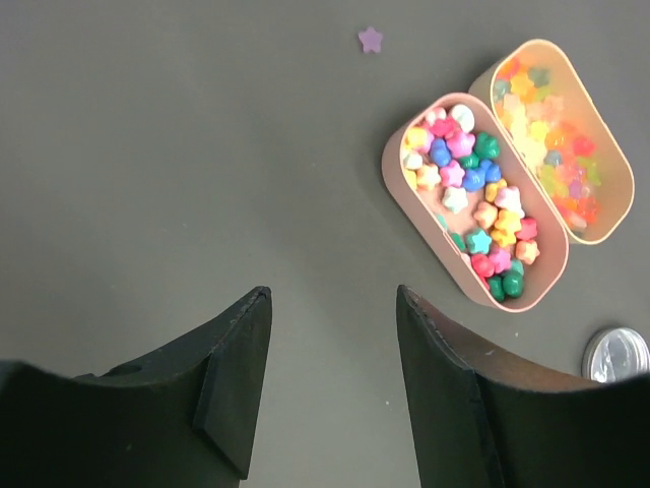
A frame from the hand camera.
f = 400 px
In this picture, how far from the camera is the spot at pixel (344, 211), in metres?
0.33 m
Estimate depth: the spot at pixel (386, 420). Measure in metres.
0.34 m
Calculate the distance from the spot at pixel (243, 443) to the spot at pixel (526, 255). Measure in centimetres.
34 cm
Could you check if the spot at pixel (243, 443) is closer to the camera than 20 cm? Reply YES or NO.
YES
